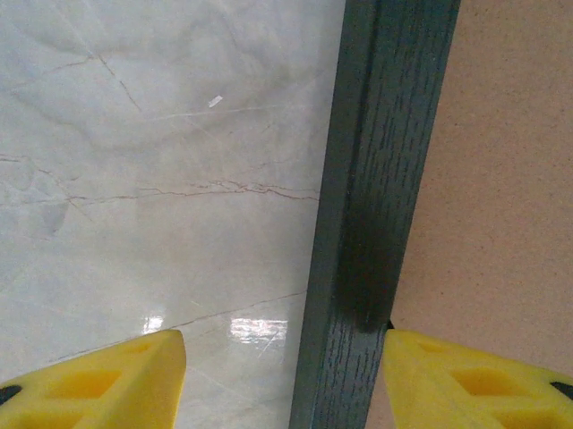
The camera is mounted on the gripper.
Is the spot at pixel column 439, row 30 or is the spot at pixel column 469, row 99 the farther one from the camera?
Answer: the spot at pixel column 469, row 99
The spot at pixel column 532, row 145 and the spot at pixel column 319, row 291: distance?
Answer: 8.9 centimetres
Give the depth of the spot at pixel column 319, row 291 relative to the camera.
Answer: 10.6 centimetres
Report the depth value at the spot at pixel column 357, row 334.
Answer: 10.2 centimetres
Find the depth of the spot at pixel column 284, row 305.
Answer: 12.3 centimetres
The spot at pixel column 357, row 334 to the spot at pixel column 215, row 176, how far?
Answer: 6.2 centimetres
